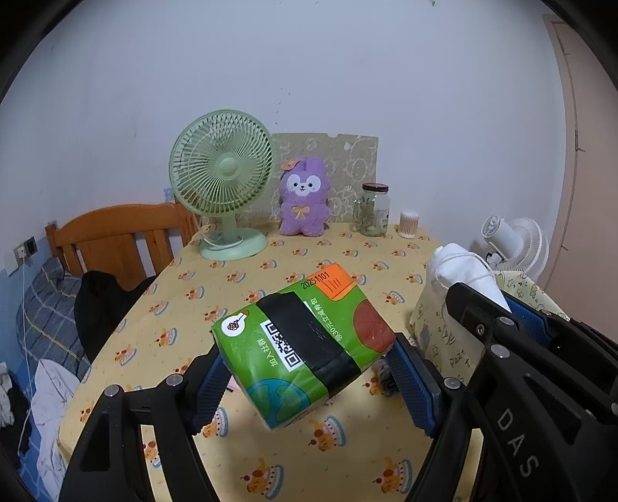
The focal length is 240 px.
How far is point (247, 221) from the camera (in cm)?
72.9
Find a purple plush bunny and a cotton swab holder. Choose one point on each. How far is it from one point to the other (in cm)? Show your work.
Purple plush bunny: at (303, 187), depth ≈ 60.7 cm
Cotton swab holder: at (408, 220), depth ≈ 62.4 cm
Difference in the image plane ≈ 30.6 cm
Depth difference = 62.4 - 60.7 = 1.7 cm
Total distance = sqrt(difference in the image plane^2 + depth difference^2) = sqrt(30.6^2 + 1.7^2) = 30.6 cm
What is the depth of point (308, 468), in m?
0.161
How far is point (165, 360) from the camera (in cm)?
26.3
